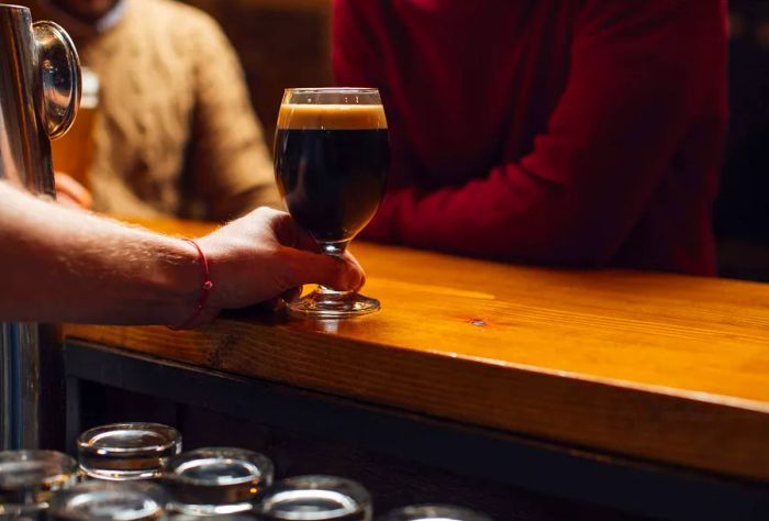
Q1. From where this photo was taken, how far away is the glass rim seen at <221, 453>? No need to be exact.
A1. 0.9 meters

Q2. How far off is the beer glass seen at <332, 178> from whoever took this picture? No need to be exact.
A2. 1.2 meters

Q3. how far away is the red string bracelet from the camera in this shot
No need to be exact.
A3. 1.1 meters

Q4. Tell me: the spot at pixel <52, 65> or the spot at pixel <504, 221>, which is nearer the camera?
A4. the spot at pixel <52, 65>

Q5. How far do you reckon the glass rim seen at <221, 453> is from the red string bracelet seen at <202, 291>? No need to be exact.
A5. 0.2 meters

Q6. In this picture, how far from the camera is the spot at pixel <670, 100>? No need to be exact.
A6. 1.6 meters

Q7. Please report the distance between the lens and the spot at pixel <493, 246>. No need to be exact.
A7. 1.6 meters

Q8. Measure the straight-line distance from the spot at pixel <670, 100> to the beer glass seen at <332, 178>. No need to be exact.
A8. 0.5 meters

